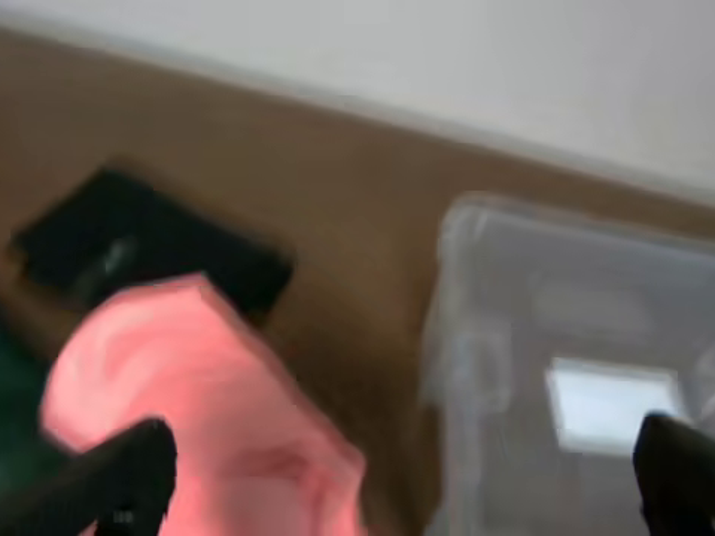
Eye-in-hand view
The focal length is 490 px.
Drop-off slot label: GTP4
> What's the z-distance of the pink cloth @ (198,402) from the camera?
approximately 0.296 m
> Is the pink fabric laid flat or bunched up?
bunched up, not flat
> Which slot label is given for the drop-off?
GTP4
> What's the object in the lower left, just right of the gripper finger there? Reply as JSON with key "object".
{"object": "pink cloth"}
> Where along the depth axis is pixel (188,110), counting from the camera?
approximately 0.557 m
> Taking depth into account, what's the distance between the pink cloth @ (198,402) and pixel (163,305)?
approximately 0.074 m
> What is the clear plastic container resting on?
It's resting on a brown surface.
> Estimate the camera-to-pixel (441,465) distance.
approximately 0.350 m
